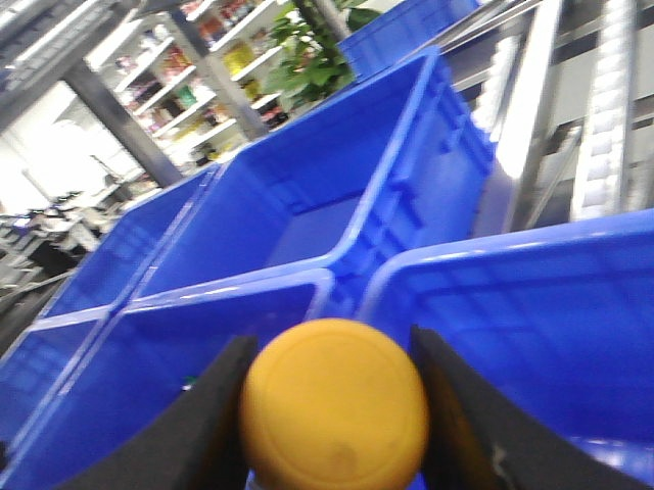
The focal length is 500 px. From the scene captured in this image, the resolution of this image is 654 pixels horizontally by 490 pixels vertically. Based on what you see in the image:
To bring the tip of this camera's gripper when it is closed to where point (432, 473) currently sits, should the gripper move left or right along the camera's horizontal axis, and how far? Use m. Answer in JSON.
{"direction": "right", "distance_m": 0.018}

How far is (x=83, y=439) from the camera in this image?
626mm

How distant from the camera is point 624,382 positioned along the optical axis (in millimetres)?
357

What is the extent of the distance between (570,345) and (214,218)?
591mm

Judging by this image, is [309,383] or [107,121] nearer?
[309,383]

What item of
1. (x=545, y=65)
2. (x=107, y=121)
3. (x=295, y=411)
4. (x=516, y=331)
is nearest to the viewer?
(x=295, y=411)

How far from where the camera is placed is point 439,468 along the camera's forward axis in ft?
0.31

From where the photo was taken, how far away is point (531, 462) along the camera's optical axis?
65mm

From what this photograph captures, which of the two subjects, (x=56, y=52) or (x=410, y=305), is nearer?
(x=410, y=305)

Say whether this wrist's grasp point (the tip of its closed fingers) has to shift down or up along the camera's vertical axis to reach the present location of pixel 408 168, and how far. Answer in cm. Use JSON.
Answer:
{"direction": "up", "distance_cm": 9.4}

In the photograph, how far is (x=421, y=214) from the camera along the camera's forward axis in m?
0.50

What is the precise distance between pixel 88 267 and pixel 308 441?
1131mm

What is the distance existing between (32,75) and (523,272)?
1.09 metres

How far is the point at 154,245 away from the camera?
1.19 metres

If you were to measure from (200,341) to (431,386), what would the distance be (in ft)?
1.95

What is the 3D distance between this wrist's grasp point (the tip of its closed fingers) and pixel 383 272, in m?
0.25

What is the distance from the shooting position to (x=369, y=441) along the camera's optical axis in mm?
91

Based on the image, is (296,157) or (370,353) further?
(296,157)

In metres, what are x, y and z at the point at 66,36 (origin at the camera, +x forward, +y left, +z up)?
(1.118, 0.566, 0.435)

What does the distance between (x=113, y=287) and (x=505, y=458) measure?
1.17 meters

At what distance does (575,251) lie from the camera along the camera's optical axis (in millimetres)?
275

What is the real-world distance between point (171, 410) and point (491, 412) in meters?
0.05

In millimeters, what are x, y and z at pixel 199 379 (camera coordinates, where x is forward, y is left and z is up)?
(92, 23, -27)

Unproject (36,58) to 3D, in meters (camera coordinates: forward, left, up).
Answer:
(1.066, 0.604, 0.368)

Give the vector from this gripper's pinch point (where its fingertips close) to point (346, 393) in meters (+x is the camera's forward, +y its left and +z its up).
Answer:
(-0.020, -0.001, 0.001)

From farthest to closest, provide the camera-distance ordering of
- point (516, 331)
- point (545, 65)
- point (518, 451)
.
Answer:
point (545, 65)
point (516, 331)
point (518, 451)

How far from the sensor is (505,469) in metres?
0.06
